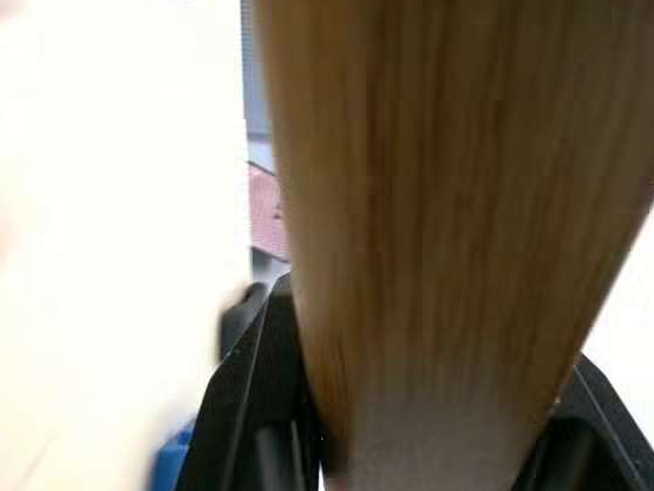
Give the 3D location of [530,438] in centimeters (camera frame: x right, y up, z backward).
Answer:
(2.6, -2.5, -6.0)

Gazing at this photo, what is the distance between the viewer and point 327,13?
0.117 ft

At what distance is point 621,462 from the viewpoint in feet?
0.183

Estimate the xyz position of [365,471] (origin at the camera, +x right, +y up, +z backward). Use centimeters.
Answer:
(0.5, -3.1, -6.4)

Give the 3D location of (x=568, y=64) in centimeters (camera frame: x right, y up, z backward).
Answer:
(1.9, 1.4, -3.5)

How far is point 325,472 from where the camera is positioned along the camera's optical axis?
7.0cm

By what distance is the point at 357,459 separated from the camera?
0.205 feet

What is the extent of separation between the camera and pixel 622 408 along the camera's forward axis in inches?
2.42

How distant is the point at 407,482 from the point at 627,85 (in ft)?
0.180

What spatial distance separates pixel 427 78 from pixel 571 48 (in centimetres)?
1.1

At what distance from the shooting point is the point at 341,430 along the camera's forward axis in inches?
2.39

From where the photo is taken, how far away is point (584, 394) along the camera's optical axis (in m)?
0.062

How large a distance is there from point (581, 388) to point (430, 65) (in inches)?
1.99

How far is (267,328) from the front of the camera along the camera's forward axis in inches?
2.72

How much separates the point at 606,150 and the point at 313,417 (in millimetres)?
48

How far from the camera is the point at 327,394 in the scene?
59mm
